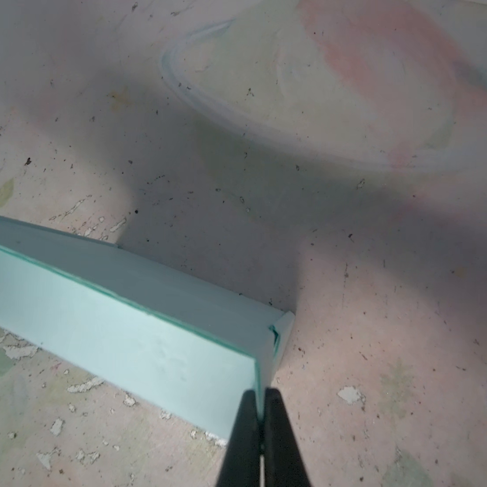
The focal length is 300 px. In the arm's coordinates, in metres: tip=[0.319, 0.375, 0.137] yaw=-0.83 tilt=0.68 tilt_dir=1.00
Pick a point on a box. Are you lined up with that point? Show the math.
Box: at (110, 320)
Going straight down, the gripper lands at: (288, 343)
Offset right in the image ≈ -0.061 m
Offset up in the image ≈ 0.023 m
Image right, in the arm's axes = (cos(yaw), sin(yaw)) = (cos(-0.83), sin(-0.83)) = (0.675, -0.738)
Image up, in the arm's axes = (-sin(yaw), cos(yaw)) = (0.738, 0.675)
Move = offset right × image right + offset up × image up = -0.061 × (0.675, -0.738) + 0.023 × (0.738, 0.675) = (-0.024, 0.061) m
Target = tip + move = (0.319, 0.375) + (-0.024, 0.061) = (0.295, 0.436) m
Length of the move = √((-0.024)² + 0.061²) = 0.066 m
Lined up (within 0.02 m)? 0.066 ≥ 0.02, so no
